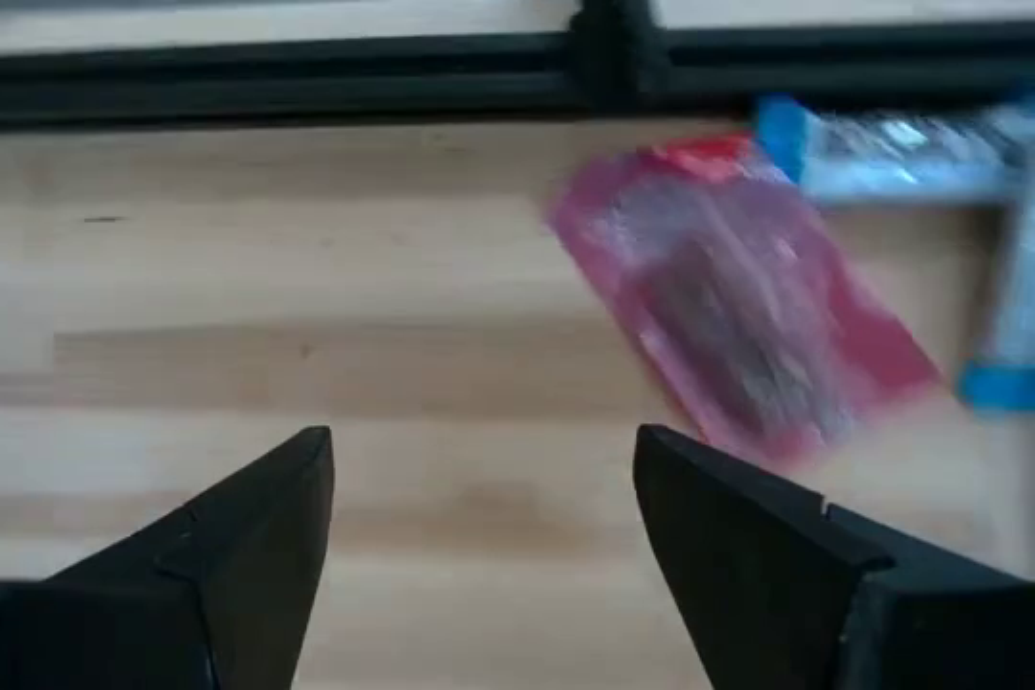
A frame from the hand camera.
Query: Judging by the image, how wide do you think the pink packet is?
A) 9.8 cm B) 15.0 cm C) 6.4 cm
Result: C
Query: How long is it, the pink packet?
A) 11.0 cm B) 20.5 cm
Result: A
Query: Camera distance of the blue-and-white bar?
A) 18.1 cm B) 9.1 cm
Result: A
